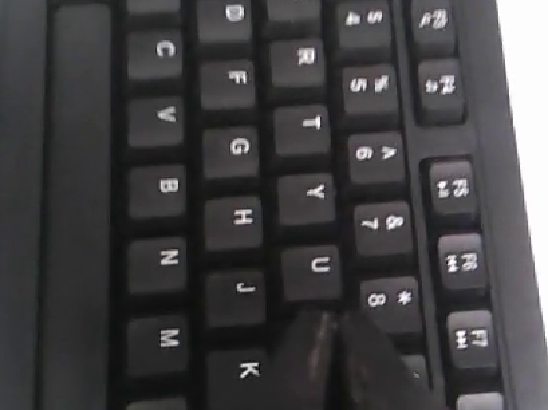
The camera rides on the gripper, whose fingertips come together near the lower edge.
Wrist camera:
**In the tool frame, what's the up-or-down component of the offset to the keyboard @ (x=245, y=126) from the tool axis? Answer in mm. No need to be exact. Tell me briefly.**
A correction of 33 mm up.

**Under 50 mm from my fingertips to the space bar @ (x=74, y=340)? Reply YES or NO.**
NO

**Is the keyboard @ (x=245, y=126) right of the gripper or left of it? Tell me briefly.**
I'd say left.

